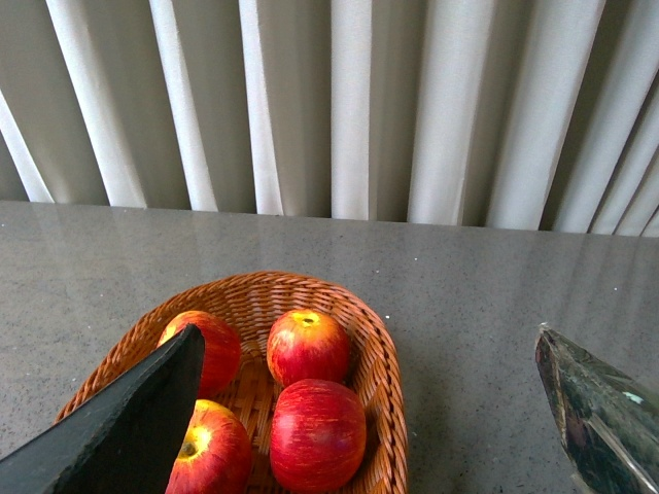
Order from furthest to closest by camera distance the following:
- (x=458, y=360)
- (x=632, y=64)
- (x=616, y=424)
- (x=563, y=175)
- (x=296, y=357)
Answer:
1. (x=563, y=175)
2. (x=632, y=64)
3. (x=458, y=360)
4. (x=296, y=357)
5. (x=616, y=424)

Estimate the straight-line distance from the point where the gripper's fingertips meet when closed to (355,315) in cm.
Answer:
28.7

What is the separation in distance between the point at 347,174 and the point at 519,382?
0.393 m

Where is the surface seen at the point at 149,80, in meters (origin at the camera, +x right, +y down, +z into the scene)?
(-0.283, -0.273, 0.644)

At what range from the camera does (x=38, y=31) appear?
2.010ft

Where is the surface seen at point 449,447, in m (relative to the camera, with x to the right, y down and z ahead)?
(0.100, 0.162, 0.341)

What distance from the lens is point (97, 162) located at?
2.432 feet

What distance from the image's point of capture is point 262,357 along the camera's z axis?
40.9 cm

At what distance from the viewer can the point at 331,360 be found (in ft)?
1.100

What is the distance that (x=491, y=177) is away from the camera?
676 mm

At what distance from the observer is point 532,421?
0.362 m

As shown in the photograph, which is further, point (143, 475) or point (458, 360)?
point (458, 360)

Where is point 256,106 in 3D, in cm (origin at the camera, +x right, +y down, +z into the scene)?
(-10.5, -21.5, 59.8)

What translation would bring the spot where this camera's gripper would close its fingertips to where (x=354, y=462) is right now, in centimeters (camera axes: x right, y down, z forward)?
(0.7, 11.2, 15.8)

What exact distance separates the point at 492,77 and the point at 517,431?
463mm

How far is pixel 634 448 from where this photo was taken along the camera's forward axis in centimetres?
6.9

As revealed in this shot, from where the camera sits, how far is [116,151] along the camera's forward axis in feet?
2.218

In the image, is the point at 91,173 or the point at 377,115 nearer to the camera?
the point at 377,115

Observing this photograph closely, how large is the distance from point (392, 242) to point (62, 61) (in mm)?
589

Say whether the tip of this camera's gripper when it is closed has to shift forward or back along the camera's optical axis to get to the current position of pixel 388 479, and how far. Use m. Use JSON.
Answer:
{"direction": "forward", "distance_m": 0.145}

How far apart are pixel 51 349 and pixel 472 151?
60.7 cm

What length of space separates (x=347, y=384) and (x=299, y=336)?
0.069 metres

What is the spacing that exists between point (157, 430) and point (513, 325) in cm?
46.6

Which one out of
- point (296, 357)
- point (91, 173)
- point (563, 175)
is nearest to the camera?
point (296, 357)

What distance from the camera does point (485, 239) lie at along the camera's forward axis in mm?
651

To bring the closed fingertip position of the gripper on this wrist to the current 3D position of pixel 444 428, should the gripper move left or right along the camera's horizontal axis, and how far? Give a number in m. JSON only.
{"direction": "right", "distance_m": 0.091}

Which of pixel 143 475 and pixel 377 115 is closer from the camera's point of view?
pixel 143 475
